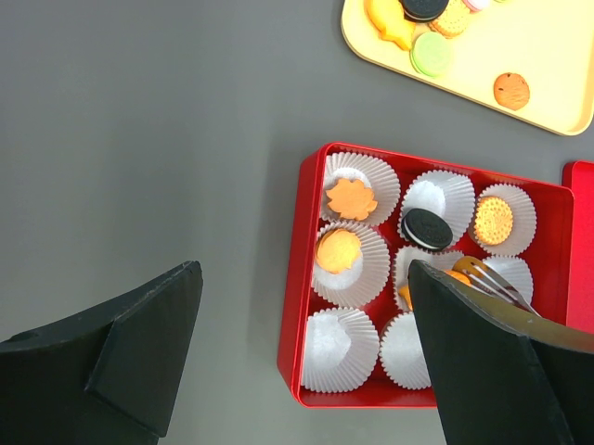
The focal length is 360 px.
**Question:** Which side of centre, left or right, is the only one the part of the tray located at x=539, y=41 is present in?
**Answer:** Right.

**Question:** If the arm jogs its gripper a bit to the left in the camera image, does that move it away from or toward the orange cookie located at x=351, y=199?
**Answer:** Away from.

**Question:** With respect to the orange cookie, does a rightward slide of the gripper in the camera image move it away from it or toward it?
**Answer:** Toward it.

